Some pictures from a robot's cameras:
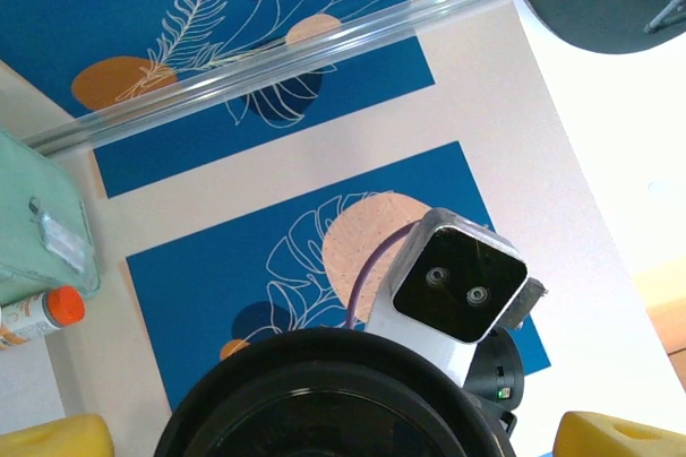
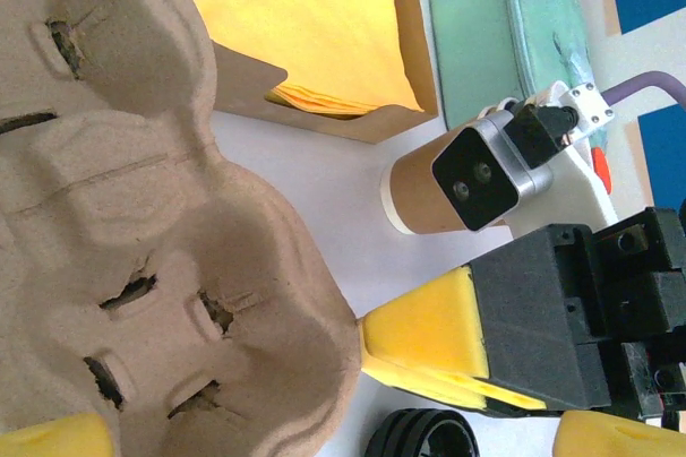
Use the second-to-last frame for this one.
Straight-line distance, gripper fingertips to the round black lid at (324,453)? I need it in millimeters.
Straight-line range from the fingertips to the round black lid at (324,453): 6 mm.

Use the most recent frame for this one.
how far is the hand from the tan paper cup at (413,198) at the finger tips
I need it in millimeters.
Distance from the fingertips to the tan paper cup at (413,198): 262 mm.

